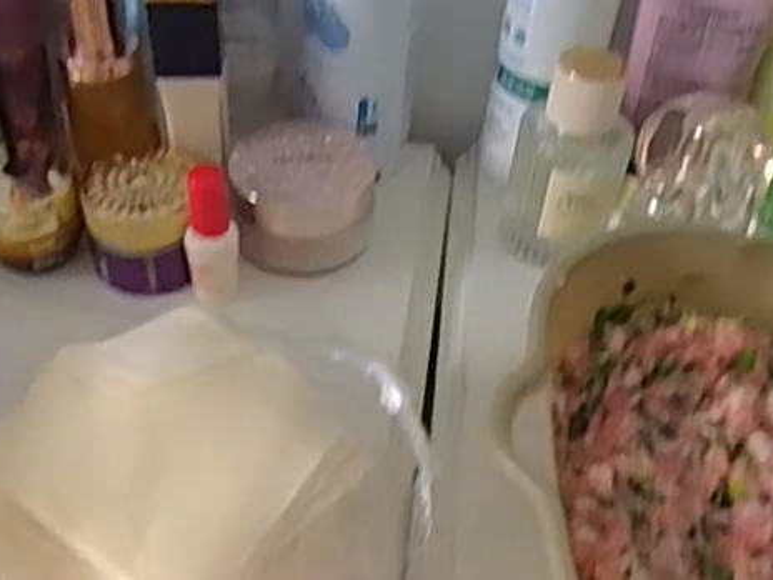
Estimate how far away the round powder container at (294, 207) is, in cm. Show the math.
Endpoints: (302, 120), (302, 275)
Physical span ≈ 7.6 cm
Span in the image = 275 - 120 = 155 px
Focal length ≈ 1000 px
Distance = focal length · physical span / span in the image = 1000 · 7.6 / 155 = 49.0 cm
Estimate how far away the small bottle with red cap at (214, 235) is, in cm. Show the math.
Endpoints: (211, 164), (211, 306)
Physical span ≈ 6.3 cm
Span in the image = 306 - 164 = 142 px
Distance = focal length · physical span / span in the image = 1000 · 6.3 / 142 = 44.4 cm
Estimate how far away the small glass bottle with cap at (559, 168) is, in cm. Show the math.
Endpoints: (593, 47), (546, 264)
Physical span ≈ 10.2 cm
Span in the image = √((593 - 546)² + (264 - 47)²) = 222 px
Distance = focal length · physical span / span in the image = 1000 · 10.2 / 222 = 45.9 cm
